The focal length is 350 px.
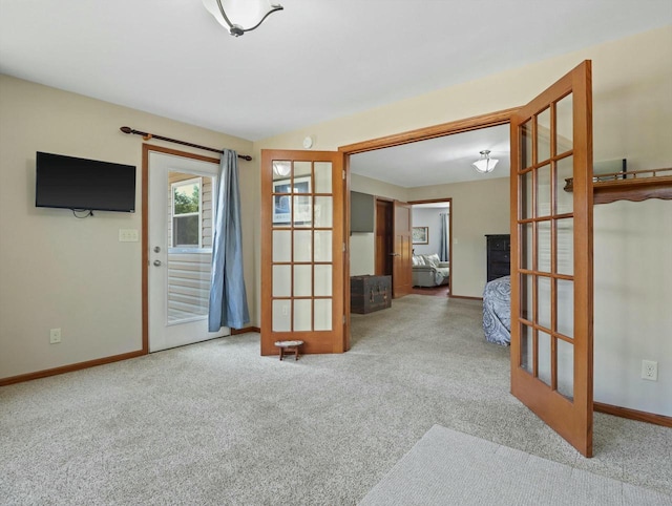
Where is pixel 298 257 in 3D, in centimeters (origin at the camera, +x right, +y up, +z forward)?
(-39, -5, 361)

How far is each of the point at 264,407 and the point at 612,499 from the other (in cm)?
183

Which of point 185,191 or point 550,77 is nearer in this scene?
point 550,77

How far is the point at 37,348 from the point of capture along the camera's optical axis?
2836 millimetres

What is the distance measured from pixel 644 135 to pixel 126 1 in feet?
10.1

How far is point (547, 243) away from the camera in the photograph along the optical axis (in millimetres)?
2107

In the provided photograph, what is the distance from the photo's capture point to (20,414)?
221cm

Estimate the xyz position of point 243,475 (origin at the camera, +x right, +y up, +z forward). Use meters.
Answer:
(-0.43, -1.03, 1.60)

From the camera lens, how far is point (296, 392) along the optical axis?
2537 mm

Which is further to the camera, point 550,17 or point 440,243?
point 440,243

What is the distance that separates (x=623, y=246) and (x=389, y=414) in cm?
179

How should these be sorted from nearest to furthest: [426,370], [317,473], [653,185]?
[317,473] < [653,185] < [426,370]

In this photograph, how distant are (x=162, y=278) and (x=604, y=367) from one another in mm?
3825

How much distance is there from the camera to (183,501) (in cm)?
143

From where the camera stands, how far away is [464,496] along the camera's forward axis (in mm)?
1468

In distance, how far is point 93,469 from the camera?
5.39ft

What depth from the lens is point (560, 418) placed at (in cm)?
192

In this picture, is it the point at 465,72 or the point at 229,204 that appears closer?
the point at 465,72

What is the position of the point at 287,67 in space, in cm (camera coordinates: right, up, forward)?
(-36, 138, 258)

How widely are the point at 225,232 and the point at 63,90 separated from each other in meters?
1.84

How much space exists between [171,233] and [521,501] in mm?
3626

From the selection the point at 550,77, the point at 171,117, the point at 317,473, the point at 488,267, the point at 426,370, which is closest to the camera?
the point at 317,473

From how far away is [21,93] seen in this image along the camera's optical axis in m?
2.74
